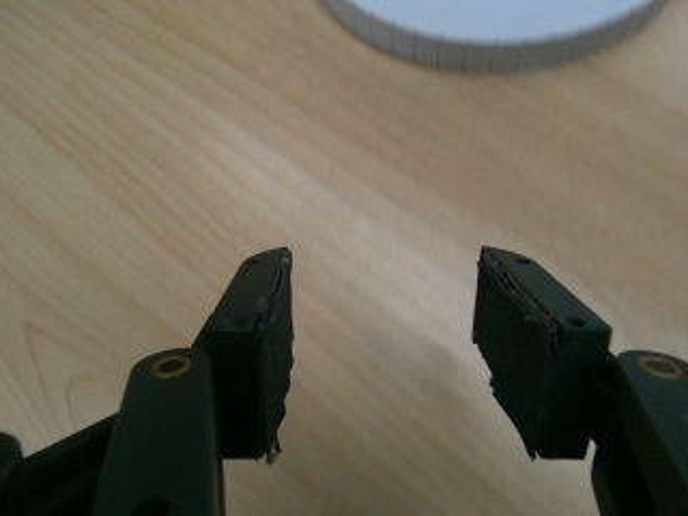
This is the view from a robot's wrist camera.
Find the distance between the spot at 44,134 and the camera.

20.3 centimeters

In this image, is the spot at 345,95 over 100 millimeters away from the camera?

yes

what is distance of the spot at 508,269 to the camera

8.9 centimeters

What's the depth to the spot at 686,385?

6.1 centimeters

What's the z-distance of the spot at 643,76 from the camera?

17.3 centimeters

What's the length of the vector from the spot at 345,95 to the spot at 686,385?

15.8 centimeters

